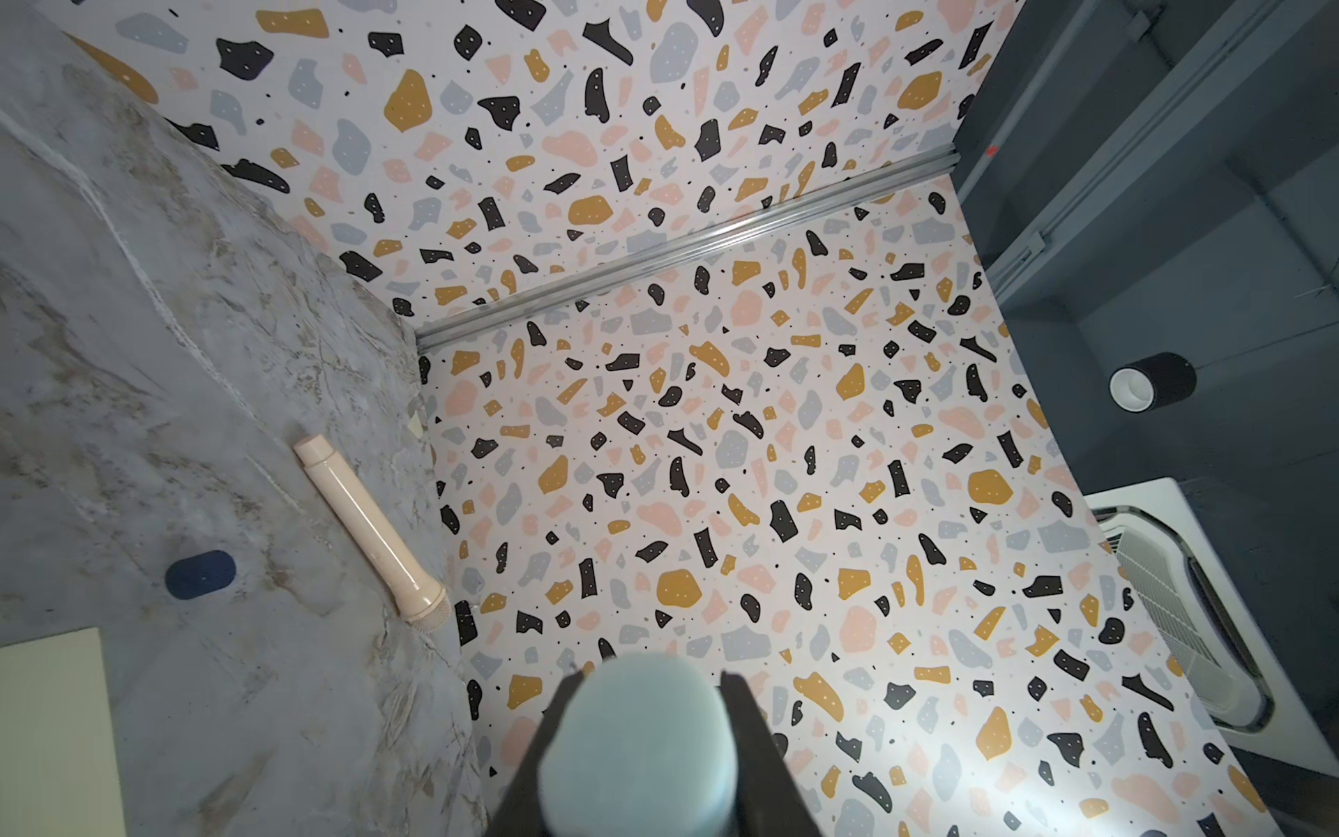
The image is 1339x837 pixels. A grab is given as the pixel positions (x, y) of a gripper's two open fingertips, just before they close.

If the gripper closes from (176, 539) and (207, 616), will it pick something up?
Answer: Yes

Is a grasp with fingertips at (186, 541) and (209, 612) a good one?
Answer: Yes

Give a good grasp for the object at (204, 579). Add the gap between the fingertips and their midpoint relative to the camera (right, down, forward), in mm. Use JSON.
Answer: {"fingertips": [[181, 543], [204, 611]], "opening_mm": 45, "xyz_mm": [-314, 85, 314]}

